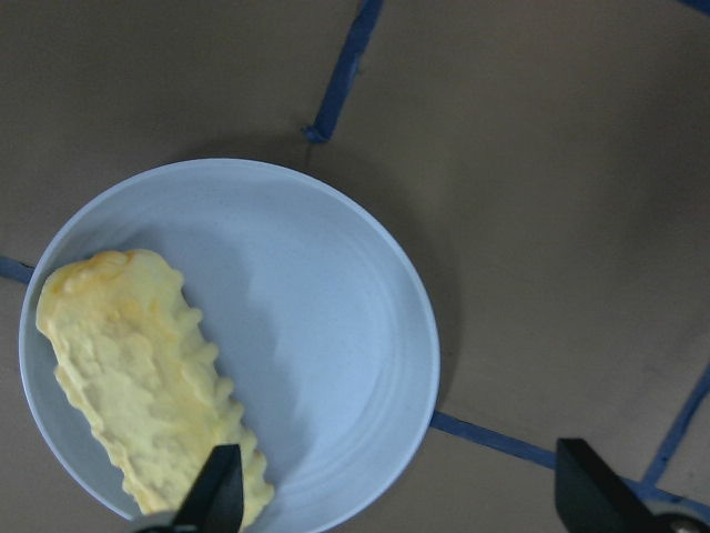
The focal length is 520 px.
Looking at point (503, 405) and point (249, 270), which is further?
point (503, 405)

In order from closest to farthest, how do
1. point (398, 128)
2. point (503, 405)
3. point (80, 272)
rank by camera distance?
point (80, 272) → point (398, 128) → point (503, 405)

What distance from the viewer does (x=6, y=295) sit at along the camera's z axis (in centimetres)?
26.6

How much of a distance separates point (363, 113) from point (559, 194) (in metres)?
0.105

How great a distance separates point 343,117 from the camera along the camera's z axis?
247 mm

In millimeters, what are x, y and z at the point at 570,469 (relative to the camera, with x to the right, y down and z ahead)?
(55, 52, 133)

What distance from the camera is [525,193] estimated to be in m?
0.256

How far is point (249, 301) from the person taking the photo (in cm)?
26.4

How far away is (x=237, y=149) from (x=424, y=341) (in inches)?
5.12

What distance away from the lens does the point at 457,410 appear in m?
0.282

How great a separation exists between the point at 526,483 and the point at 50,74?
325 millimetres

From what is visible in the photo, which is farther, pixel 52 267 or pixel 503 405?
pixel 503 405

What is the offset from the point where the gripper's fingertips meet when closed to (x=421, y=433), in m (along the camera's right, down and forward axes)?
(0.019, 0.024, 0.092)

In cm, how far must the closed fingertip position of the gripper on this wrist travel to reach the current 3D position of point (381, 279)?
10.7

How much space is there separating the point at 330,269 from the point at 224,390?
77 millimetres

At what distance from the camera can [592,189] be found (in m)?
0.256

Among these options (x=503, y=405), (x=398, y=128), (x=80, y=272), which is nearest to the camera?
(x=80, y=272)

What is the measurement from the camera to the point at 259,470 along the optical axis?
0.250 m

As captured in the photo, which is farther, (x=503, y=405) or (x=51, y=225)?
(x=503, y=405)

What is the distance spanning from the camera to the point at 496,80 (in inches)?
9.60

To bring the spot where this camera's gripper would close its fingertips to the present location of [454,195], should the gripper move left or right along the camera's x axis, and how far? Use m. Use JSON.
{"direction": "right", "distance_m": 0.036}

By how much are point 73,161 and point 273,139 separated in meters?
0.098

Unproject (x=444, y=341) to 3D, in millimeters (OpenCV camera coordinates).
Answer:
(46, 40, 273)

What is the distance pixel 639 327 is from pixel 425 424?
126 mm

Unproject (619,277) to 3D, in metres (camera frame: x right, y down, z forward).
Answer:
(0.135, 0.005, 0.266)

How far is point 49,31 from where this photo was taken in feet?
0.776

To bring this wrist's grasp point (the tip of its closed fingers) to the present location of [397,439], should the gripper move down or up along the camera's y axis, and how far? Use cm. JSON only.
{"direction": "down", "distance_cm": 2.9}
